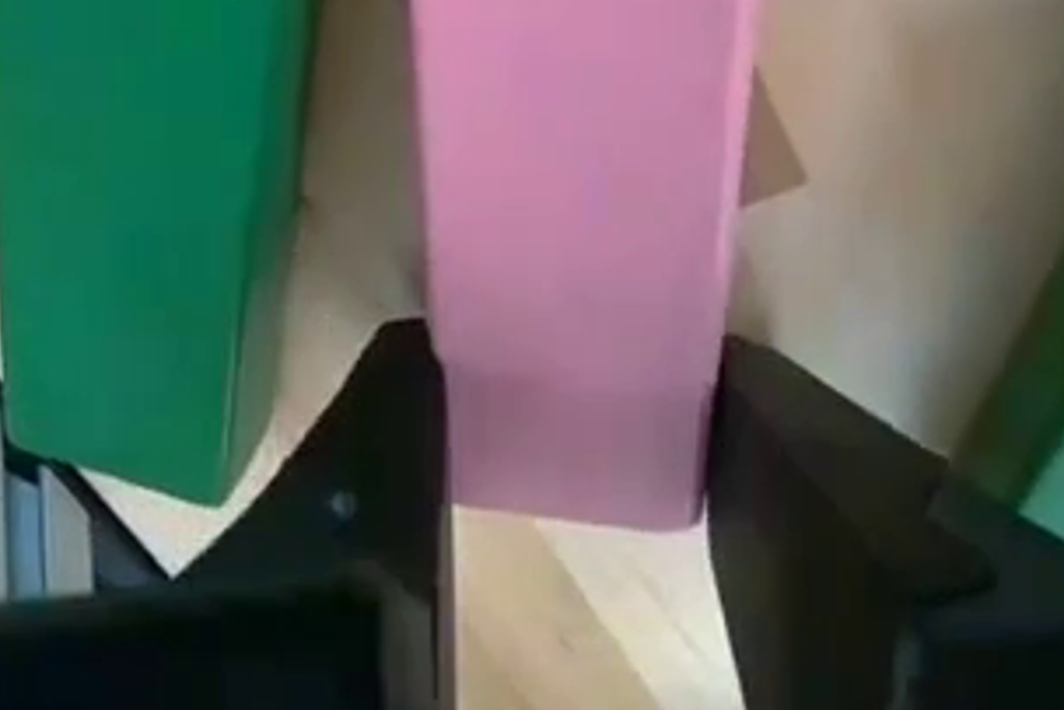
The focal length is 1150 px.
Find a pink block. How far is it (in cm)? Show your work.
Position in the image: (575, 43)
Opposite edges: (413, 65), (752, 84)
Size in the image = √((752 - 413)² + (84 - 65)²) = 340 px
Physical size ≈ 2.5 cm
Distance = focal length · physical size / size in the image = 1150 · 2.5 / 340 = 8.5 cm
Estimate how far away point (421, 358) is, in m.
0.094
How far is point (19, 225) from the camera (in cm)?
9.9
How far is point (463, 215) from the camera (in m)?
0.090
